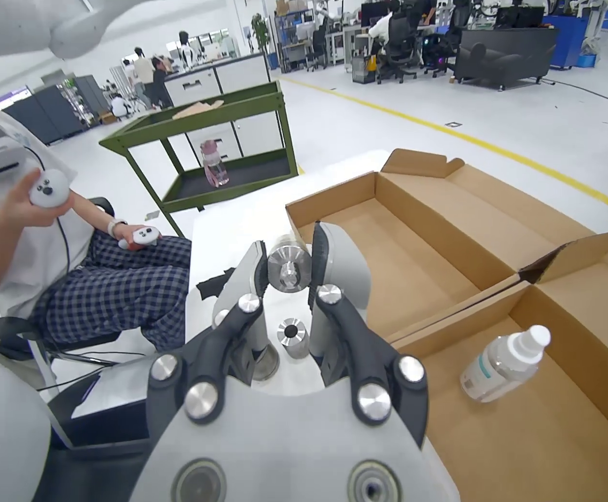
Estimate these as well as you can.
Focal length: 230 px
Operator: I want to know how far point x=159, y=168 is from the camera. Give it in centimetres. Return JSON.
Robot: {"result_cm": 267.5}
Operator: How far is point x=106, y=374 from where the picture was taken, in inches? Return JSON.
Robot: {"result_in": 23.7}
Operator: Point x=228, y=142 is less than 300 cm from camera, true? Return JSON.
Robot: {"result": true}
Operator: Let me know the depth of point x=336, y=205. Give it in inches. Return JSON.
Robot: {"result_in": 19.8}
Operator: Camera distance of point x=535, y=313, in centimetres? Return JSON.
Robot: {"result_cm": 26.3}
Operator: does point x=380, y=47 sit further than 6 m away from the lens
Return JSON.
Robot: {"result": false}
